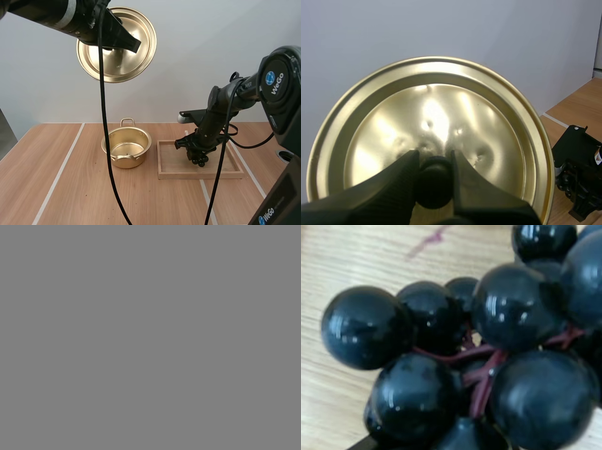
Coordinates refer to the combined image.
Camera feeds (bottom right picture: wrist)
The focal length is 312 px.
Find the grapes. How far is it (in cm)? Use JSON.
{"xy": [515, 333], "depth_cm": 8.0}
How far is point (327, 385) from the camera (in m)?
0.160
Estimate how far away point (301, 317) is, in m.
0.161
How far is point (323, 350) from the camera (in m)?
0.160
